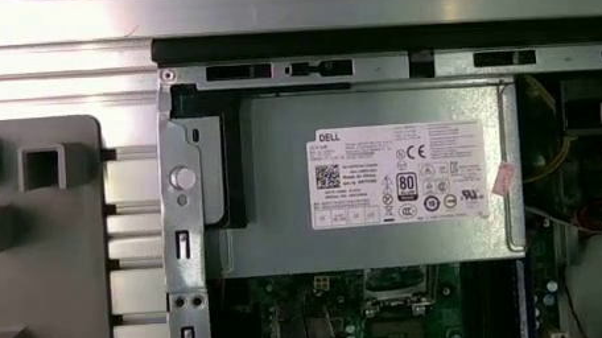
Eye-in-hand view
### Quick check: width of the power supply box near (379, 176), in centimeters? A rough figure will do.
It measures about 8 centimeters.

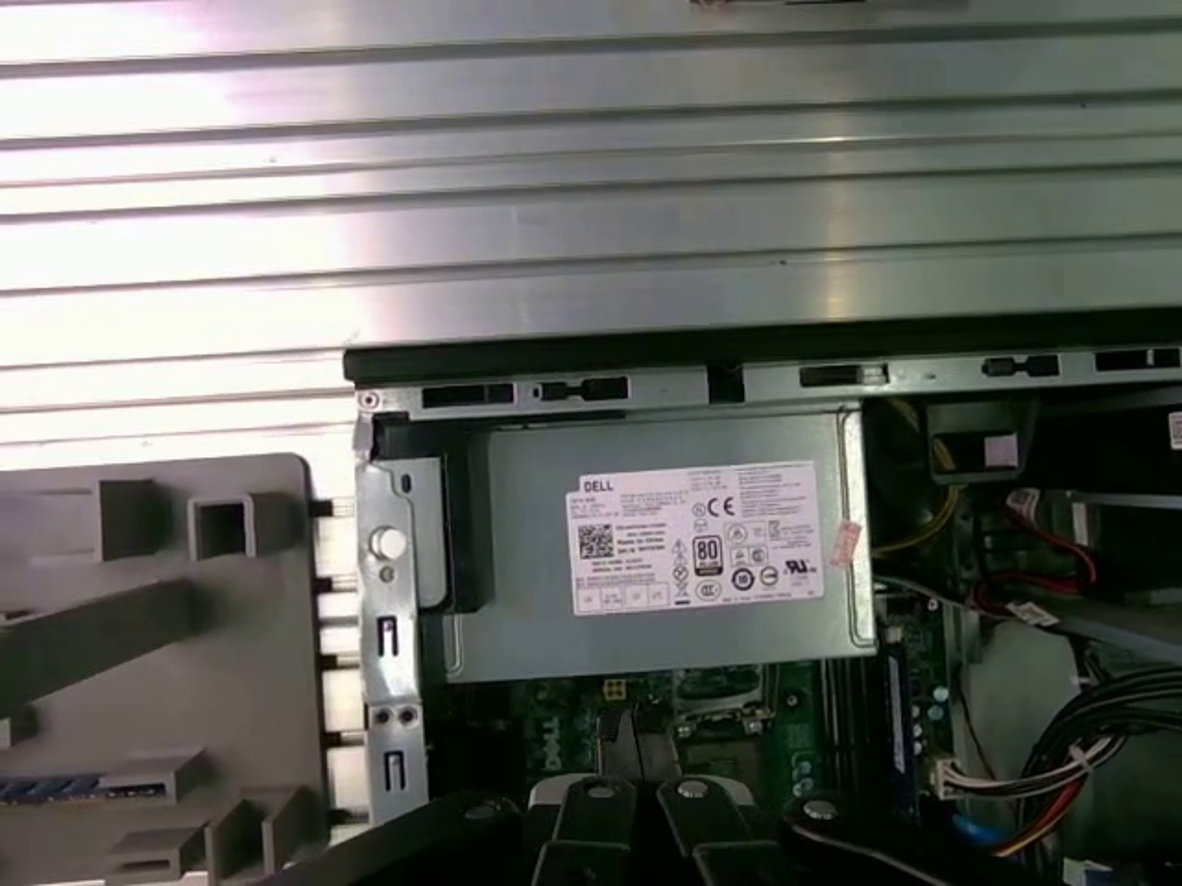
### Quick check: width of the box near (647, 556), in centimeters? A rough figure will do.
It measures about 8 centimeters.

